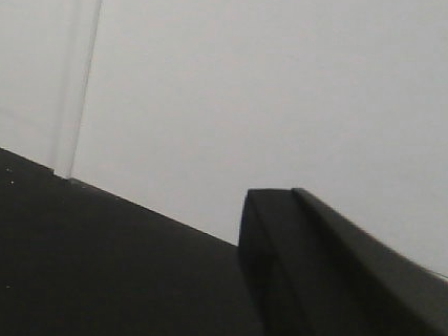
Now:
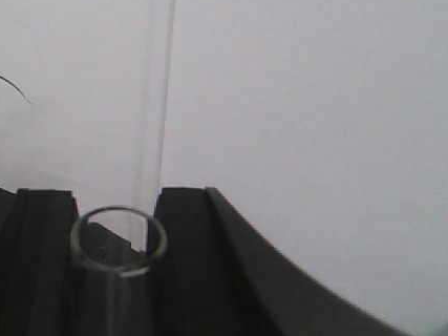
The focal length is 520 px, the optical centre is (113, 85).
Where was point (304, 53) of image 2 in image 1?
out of view
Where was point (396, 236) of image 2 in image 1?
[314, 165]
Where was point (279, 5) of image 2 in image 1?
out of view
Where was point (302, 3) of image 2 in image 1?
out of view
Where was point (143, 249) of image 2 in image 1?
on the gripper
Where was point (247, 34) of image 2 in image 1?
out of view
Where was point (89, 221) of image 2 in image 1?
on the gripper
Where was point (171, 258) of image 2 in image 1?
on the gripper
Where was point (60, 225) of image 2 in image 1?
on the gripper
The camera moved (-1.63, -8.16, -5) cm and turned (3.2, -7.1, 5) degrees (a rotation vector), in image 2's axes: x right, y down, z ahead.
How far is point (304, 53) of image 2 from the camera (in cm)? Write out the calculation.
Same point in image 1: out of view, so can't triangulate
Depth ≈ 69.2 cm
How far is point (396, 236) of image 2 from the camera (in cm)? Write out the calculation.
Same point in image 1: (314, 165)
Lens distortion: small
With the camera's turn undone = (314, 165) rotated by (-3.2, 7.1, -5) degrees = (403, 179)
Shift in y = 179 - 236 = -57 px
Pixels from centre = 179 - 85 = 94 px
Depth = (focal length * move down - pixels from centre * move ahead) / shift = (520 * (-8.16) - 94 * (-5)) / (-57) = (-4243.2 - (-470)) / (-57) = -3773.2 / (-57) = 66.2 cm
